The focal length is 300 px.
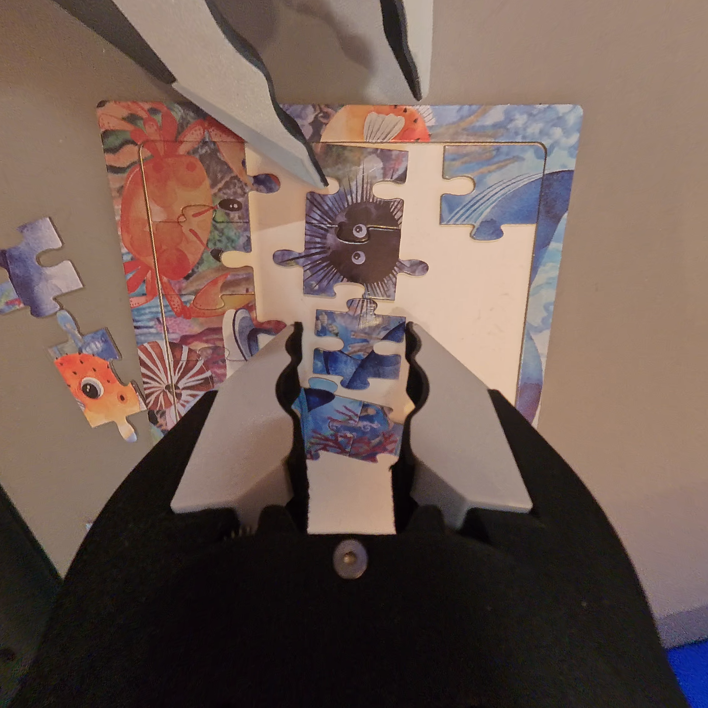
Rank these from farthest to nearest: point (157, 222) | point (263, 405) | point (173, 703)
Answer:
point (157, 222)
point (263, 405)
point (173, 703)

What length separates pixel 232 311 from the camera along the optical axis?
0.153m

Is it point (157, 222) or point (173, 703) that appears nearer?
point (173, 703)

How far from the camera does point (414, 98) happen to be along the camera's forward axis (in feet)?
0.439

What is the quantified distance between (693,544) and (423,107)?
29.7 cm

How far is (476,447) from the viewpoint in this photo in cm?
7.4

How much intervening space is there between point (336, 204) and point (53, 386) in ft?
0.586

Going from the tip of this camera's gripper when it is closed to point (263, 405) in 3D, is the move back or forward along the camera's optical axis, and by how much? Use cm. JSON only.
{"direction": "back", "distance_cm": 6.7}

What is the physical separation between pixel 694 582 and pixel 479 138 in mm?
300

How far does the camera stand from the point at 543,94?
134mm

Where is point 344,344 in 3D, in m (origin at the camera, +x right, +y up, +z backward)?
(-0.005, 0.005, -0.157)

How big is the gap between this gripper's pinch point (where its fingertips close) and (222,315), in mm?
68

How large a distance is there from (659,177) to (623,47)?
58 mm

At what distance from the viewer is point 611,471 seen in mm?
174

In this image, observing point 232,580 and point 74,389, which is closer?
point 232,580

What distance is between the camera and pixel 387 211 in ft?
0.471

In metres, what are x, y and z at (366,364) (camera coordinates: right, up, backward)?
(0.007, -0.006, -0.160)

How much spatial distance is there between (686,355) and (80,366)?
324 mm

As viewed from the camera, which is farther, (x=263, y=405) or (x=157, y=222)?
(x=157, y=222)

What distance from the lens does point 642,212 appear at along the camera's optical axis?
145 mm

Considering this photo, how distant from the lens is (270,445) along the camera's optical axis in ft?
0.240

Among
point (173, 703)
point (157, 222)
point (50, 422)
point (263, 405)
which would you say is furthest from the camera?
point (50, 422)

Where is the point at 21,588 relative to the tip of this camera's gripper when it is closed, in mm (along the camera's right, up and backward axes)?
(-195, -152, -22)

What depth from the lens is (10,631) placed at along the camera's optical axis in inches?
6.77

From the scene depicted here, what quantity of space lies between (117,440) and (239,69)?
18.4cm

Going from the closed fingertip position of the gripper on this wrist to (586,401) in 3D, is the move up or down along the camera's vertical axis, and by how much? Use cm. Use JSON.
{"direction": "down", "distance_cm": 4.1}

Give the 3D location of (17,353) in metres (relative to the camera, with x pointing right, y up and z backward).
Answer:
(-0.177, 0.000, -0.156)
